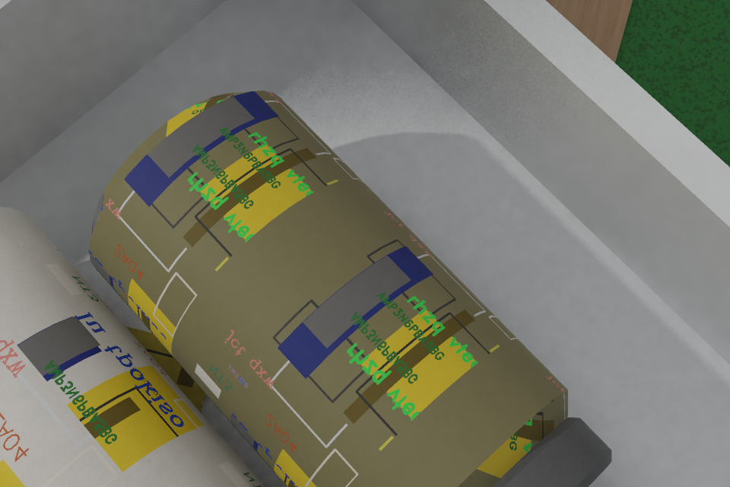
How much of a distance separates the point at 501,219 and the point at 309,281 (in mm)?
95

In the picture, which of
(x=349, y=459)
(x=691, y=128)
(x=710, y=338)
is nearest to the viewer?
(x=349, y=459)

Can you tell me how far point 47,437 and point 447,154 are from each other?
152 mm

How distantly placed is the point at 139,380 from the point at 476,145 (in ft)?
0.432

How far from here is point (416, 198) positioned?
0.359m

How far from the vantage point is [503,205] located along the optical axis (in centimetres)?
35.7

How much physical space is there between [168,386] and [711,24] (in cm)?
20.8

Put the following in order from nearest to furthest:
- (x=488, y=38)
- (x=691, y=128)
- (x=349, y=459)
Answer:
(x=349, y=459) < (x=488, y=38) < (x=691, y=128)

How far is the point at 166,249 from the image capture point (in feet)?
0.950

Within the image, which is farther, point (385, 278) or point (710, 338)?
point (710, 338)

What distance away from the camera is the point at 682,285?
0.326 m

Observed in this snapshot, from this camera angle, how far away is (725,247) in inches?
11.31

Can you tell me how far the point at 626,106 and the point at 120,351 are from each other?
5.52 inches

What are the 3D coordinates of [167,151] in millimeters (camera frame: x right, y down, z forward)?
(-49, -23, 292)

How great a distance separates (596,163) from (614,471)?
88mm

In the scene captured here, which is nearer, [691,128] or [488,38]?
[488,38]

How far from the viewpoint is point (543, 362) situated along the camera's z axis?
0.342 m

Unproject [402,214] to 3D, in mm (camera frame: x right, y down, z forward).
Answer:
(11, -9, 358)

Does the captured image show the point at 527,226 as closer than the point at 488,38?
No

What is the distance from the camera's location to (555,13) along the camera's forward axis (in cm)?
29.6

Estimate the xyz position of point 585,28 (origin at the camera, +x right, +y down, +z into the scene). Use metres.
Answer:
(0.071, -0.069, 0.378)

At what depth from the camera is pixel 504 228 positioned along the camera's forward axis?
355 mm

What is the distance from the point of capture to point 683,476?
0.331 meters
